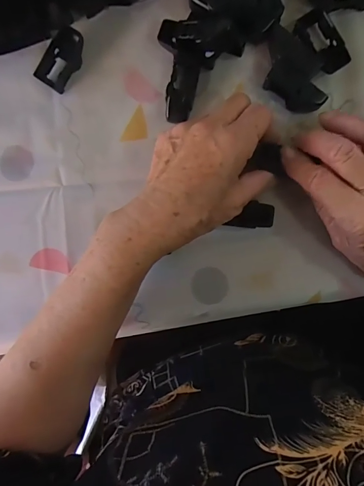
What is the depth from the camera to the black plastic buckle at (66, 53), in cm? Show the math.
Opposite edges: (79, 31), (44, 83)
Actual size across the view ≈ 5.3 cm
Apparent size = √((79 - 44)² + (83 - 31)²) = 63 px
Focal length ≈ 350 px
Depth = focal length · actual size / apparent size = 350 · 5.3 / 63 = 29.4 cm
